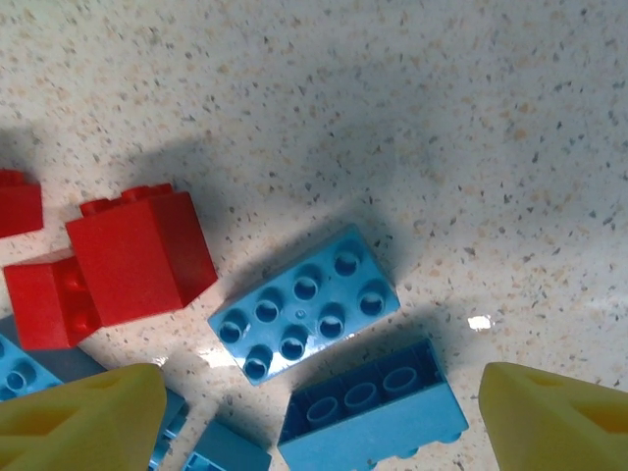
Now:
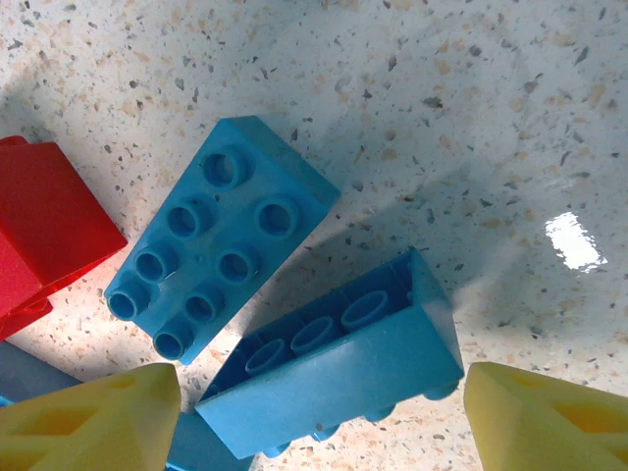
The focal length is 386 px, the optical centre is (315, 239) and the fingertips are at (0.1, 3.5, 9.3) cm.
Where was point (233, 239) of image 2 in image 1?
[335, 309]
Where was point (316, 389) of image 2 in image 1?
[369, 435]
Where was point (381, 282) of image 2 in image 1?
[406, 360]
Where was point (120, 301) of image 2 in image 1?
[225, 330]
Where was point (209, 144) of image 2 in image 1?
[339, 242]
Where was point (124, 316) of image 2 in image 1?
[226, 341]
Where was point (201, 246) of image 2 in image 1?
[308, 307]
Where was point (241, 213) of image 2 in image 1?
[346, 293]
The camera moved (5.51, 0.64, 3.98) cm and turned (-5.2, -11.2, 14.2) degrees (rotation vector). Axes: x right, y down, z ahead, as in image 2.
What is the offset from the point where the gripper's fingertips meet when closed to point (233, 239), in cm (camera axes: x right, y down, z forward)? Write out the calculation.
Match in image 1: (335, 309)
Lens distortion: small
With the camera's turn undone = (335, 309) rotated by (5.2, 11.2, -14.2) degrees = (424, 259)
Shift in x = 424 − 233 = 191 px
Pixels from centre = 424 − 315 = 109 px
Depth = (focal length × move right − pixels from centre × move ahead) / shift = (386 × 5.51 − 109 × 3.98) / 191 = (2126.86 − 433.82) / 191 = 1693.04 / 191 = 8.9 cm
Right of the camera = (x − centre x) × depth / focal length = (233 − 315) × 8.9 / 386 = -1.9 cm
Down from the camera = (y − centre y) × depth / focal length = (239 − 239) × 8.9 / 386 = 0.0 cm
Offset = (right, down, depth) − fingertips = (-1.9, 0.0, 8.9) − (0.1, 3.5, 9.3) = (-2.0, -3.5, -0.4) cm
Between the fingers? no
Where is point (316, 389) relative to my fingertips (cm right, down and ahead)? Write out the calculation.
Match in image 1: (369, 435)
Lens distortion: small
With the camera's turn undone = (369, 435) rotated by (5.2, 11.2, -14.2) degrees = (489, 374)
Shift in x = 489 − 316 = 173 px
Pixels from centre = 489 − 315 = 174 px
Depth = (focal length × move right − pixels from centre × move ahead) / shift = (386 × 5.51 − 174 × 3.98) / 173 = (2126.86 − 692.52) / 173 = 1434.34 / 173 = 8.3 cm
Right of the camera = (x − centre x) × depth / focal length = (316 − 315) × 8.3 / 386 = 0.0 cm
Down from the camera = (y − centre y) × depth / focal length = (389 − 239) × 8.3 / 386 = 3.2 cm
Offset = (right, down, depth) − fingertips = (0.0, 3.2, 8.3) − (0.1, 3.5, 9.3) = (-0.1, -0.3, -1.0) cm
Between the fingers? yes
